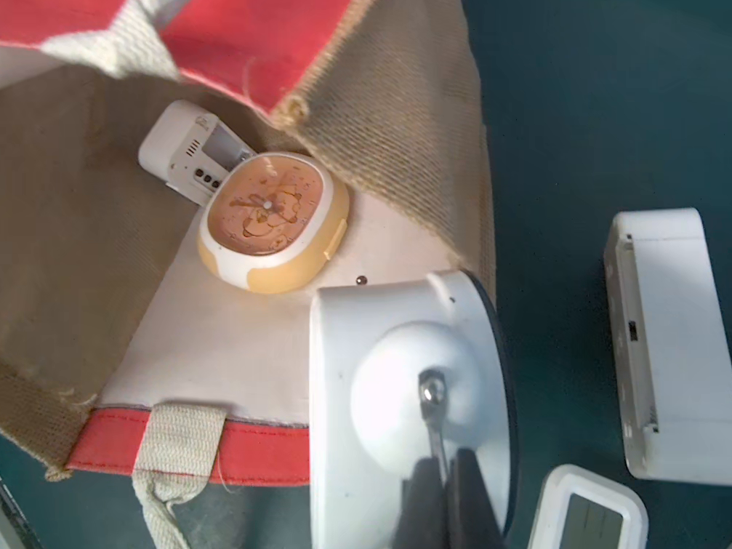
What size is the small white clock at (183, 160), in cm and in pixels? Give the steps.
Actual size ≈ 5.6 cm
Endpoints: (163, 183), (220, 121)
Size in pixels = √((220 - 163)² + (183 - 121)²) = 84 px
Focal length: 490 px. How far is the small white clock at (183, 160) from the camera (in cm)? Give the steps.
Distance = focal length × actual size / size in pixels = 490 × 5.6 / 84 = 32.7 cm
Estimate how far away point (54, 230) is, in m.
0.292
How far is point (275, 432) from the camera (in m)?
0.309
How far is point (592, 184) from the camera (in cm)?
39.2
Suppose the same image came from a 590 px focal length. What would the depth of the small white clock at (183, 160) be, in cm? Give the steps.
Distance = focal length × actual size / size in pixels = 590 × 5.6 / 84 = 39.3 cm
